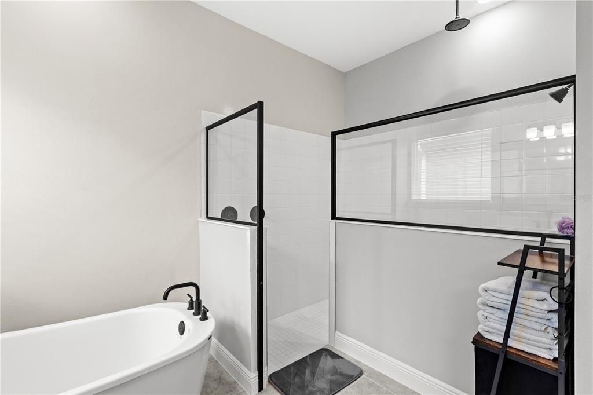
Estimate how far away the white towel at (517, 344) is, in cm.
127.9
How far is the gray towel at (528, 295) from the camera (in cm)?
131.4
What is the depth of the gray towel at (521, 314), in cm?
128.1
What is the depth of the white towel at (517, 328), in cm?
129.4
